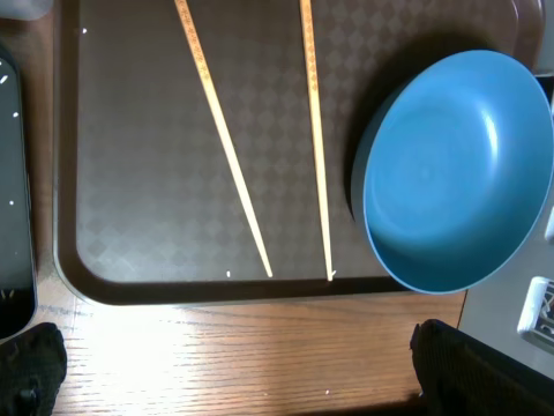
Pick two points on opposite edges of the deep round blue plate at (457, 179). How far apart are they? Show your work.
Physical size: about 20.1 cm
Opposite edges: (422, 292), (494, 52)
Size in the image = sqrt((494 - 422)^2 + (292 - 52)^2) = 251 px
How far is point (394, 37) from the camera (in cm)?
31.1
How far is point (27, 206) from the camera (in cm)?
25.3
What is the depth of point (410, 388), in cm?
41.7
